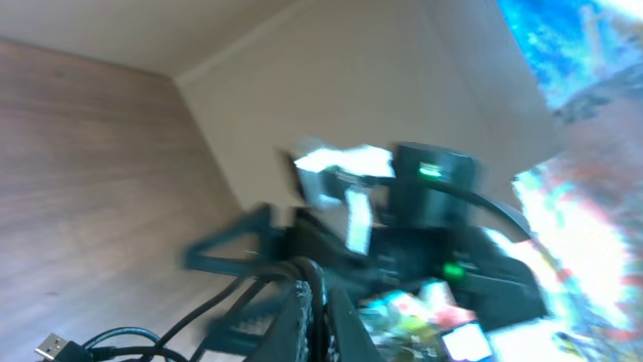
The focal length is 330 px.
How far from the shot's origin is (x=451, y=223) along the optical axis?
0.263m

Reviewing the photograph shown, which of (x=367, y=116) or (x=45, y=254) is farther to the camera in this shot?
(x=367, y=116)

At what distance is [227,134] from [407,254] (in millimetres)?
735

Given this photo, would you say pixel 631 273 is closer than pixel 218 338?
No

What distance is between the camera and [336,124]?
833mm

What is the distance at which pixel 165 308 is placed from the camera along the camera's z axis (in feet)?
1.760

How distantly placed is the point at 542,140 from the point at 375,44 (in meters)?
0.443

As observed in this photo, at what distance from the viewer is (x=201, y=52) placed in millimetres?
845

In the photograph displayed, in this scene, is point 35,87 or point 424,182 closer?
point 424,182

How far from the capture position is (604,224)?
2118 mm

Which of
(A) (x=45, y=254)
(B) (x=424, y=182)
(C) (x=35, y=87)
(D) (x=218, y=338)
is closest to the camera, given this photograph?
(D) (x=218, y=338)

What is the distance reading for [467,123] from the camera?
776 mm

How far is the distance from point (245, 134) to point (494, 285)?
0.748 meters

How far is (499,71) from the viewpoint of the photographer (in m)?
0.744

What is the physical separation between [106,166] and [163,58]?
0.348 meters

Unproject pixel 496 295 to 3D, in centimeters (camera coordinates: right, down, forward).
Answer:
(13.0, 8.5, 24.5)

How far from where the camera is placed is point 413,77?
78.2 cm

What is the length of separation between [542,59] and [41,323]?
2568 millimetres

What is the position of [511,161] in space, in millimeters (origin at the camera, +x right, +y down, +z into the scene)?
(445, -47, 772)

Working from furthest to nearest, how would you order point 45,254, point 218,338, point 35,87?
point 35,87, point 45,254, point 218,338

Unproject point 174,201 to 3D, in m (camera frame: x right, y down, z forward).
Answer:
(-0.301, 0.043, 0.674)

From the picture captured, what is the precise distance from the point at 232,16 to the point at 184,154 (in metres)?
0.341

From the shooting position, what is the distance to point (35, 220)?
416 mm
